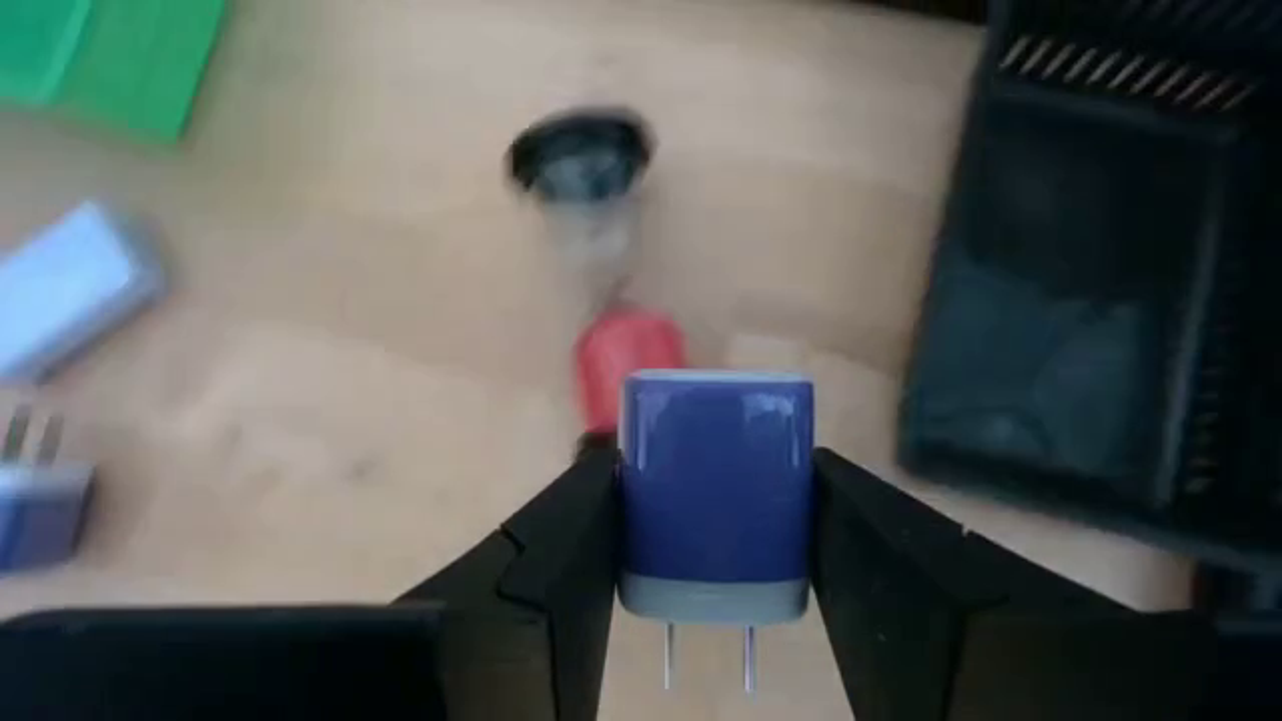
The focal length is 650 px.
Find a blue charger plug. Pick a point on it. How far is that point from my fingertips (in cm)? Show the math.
Where the fingertips would meet: at (709, 474), depth ≈ 10.9 cm
Blue charger plug: at (716, 481), depth ≈ 9.3 cm
Ahead = object depth - fingertip depth = 9.3 - 10.9 = -1.6 cm
Right of the fingertips ≈ -0.1 cm
Down from the fingertips ≈ -0.2 cm
Total distance = √(ahead² + right² + down²) = √((-1.6)² + (-0.1)² + (-0.2)²) = 1.6 cm
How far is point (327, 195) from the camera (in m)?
0.236
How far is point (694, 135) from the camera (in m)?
0.228
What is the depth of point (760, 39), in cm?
23.2
